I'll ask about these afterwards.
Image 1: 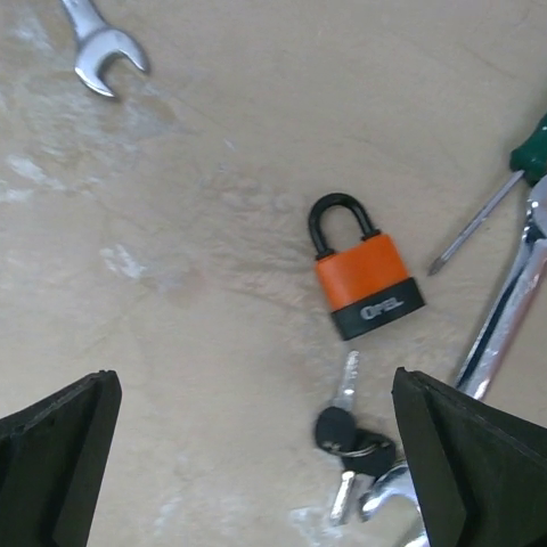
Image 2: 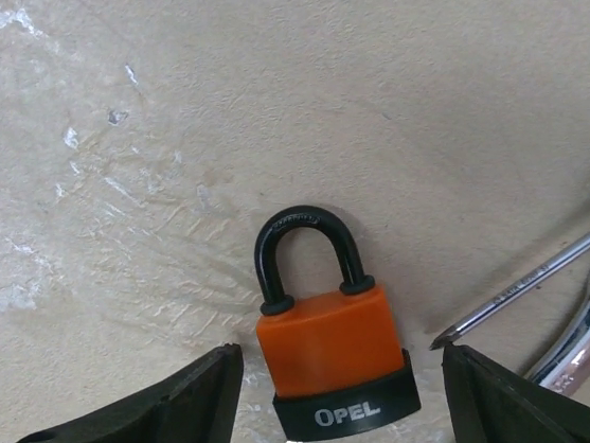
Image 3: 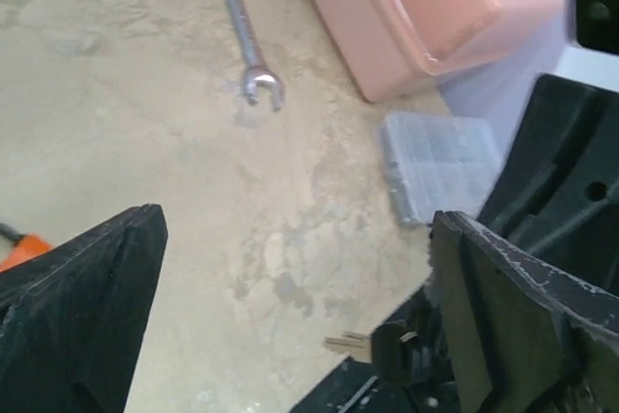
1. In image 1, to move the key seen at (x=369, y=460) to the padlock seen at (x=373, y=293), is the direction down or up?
up
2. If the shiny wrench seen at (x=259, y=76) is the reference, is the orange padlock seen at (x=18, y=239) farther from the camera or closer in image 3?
closer
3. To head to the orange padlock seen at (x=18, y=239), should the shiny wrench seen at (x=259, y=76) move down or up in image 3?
down
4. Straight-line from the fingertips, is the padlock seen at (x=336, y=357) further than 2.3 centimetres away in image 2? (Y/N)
N
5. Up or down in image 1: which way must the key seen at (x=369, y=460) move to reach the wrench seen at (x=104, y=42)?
up
